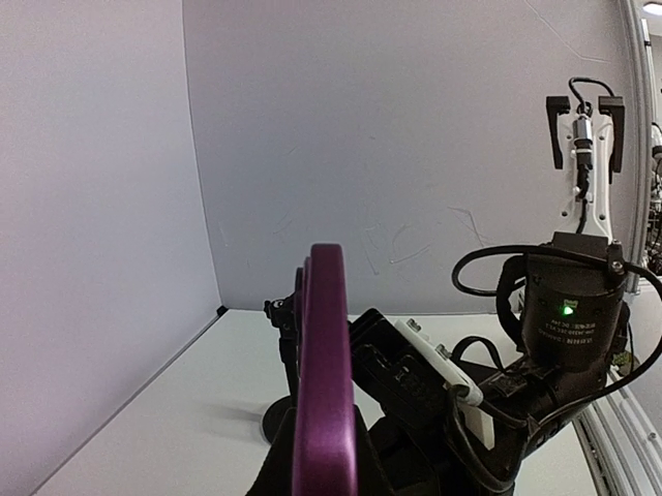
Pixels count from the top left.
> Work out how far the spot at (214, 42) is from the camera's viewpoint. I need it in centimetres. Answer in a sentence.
The distance between the lens and the spot at (214, 42) is 71.8 cm.
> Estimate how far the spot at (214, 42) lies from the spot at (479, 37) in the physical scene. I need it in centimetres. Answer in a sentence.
Between the spot at (479, 37) and the spot at (214, 42), the distance is 59.3 cm.
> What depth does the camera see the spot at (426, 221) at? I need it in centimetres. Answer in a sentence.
Measured from the camera, the spot at (426, 221) is 72.4 cm away.
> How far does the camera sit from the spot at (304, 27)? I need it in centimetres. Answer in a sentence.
The depth of the spot at (304, 27) is 66.4 cm.
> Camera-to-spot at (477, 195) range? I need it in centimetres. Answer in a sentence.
The spot at (477, 195) sits 68.2 cm from the camera.
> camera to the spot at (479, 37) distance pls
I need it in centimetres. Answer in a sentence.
The depth at the spot at (479, 37) is 58.6 cm.
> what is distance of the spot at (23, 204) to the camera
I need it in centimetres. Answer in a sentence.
In this image, the depth of the spot at (23, 204) is roughly 37.6 cm.
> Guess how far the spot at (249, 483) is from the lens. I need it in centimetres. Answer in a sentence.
The camera's distance to the spot at (249, 483) comes out to 36.1 cm.
